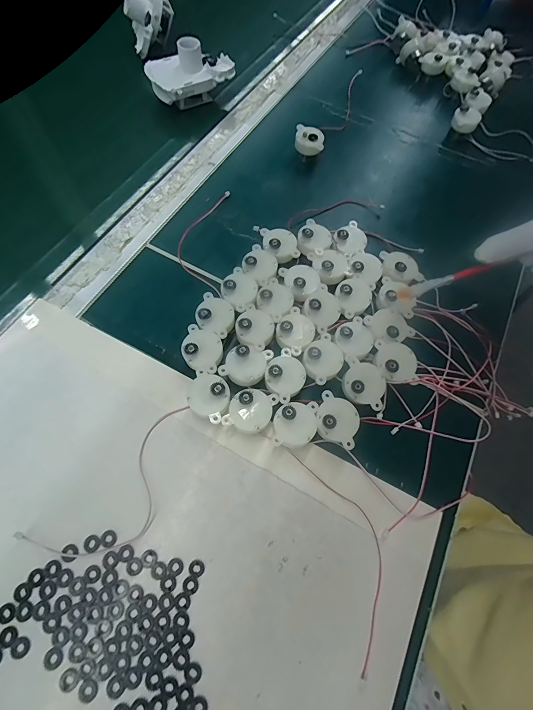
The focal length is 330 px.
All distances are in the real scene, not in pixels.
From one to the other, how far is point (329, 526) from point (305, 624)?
0.061 metres

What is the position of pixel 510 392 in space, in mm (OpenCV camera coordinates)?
(858, 130, 1170)

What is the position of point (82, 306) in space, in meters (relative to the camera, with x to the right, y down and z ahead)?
(-0.167, -0.044, 0.302)

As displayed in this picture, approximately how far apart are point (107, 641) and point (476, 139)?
24.52 inches

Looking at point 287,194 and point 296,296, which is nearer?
point 296,296

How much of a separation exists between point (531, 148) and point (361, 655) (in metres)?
0.566

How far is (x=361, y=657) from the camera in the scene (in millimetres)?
212

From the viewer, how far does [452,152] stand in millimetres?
420

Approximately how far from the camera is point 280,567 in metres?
0.230

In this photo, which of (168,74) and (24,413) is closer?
(24,413)

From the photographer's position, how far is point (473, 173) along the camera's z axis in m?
0.406

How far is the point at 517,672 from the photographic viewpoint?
18.4 centimetres

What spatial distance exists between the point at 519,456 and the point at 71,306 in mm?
1468

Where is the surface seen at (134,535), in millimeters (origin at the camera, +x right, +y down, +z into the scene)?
(-92, 125, 231)

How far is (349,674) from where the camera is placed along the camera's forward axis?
209 millimetres

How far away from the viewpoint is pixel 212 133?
0.409 metres

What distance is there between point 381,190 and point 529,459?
1.255 m

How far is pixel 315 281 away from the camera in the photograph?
300 mm

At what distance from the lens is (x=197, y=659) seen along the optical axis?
0.208 m

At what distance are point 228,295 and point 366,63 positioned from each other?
457 millimetres

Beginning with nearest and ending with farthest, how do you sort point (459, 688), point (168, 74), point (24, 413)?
point (459, 688) < point (24, 413) < point (168, 74)

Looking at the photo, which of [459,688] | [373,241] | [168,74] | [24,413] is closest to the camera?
[459,688]

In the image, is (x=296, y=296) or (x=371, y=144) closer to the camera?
(x=296, y=296)
